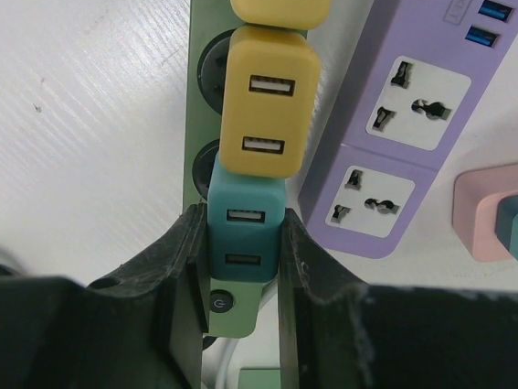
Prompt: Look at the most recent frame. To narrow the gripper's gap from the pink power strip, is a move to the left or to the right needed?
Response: Right.

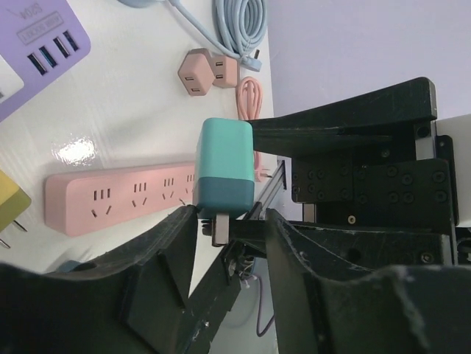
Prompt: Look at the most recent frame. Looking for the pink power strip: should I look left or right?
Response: Left.

